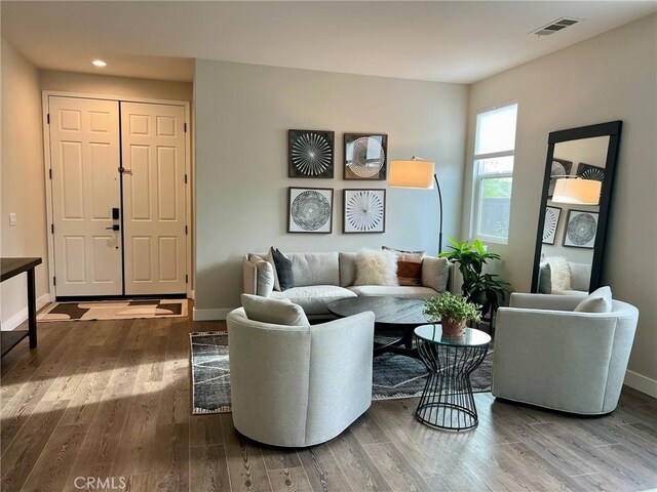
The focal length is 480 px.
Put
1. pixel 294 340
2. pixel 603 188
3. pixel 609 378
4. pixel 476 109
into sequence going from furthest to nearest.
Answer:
pixel 476 109 → pixel 603 188 → pixel 609 378 → pixel 294 340

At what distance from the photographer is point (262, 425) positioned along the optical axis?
250 centimetres

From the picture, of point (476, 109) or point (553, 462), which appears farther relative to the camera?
point (476, 109)

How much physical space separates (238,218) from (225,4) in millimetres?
2226

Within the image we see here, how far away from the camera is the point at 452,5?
3246 mm

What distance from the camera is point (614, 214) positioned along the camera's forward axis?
3.69 m

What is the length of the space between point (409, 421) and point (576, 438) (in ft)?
3.10

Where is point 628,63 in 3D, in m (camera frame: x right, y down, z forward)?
(2.25, -1.37, 3.58)

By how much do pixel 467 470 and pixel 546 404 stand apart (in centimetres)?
95

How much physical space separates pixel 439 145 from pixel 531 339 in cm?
319

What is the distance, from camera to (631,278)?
3.55 m

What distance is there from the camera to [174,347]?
13.6 feet

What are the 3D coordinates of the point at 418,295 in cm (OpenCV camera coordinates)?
(88, 49, 470)

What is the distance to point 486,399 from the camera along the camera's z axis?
10.6 ft

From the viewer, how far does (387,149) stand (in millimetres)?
5434

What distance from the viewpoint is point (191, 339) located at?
4391 millimetres

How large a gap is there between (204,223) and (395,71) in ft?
8.46

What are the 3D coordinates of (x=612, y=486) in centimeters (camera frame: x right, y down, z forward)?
(135, 114, 227)

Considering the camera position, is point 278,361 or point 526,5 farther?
point 526,5

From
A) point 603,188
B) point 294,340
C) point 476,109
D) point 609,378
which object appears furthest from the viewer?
point 476,109

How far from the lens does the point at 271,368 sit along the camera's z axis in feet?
7.90

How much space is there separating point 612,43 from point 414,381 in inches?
120

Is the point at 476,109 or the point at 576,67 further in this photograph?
the point at 476,109
